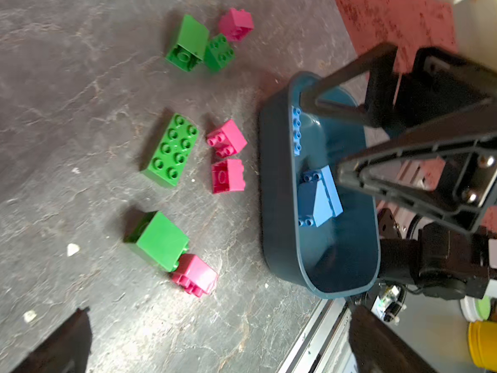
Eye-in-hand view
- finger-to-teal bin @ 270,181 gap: 25cm
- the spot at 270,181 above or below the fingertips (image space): above
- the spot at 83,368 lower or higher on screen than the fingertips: lower
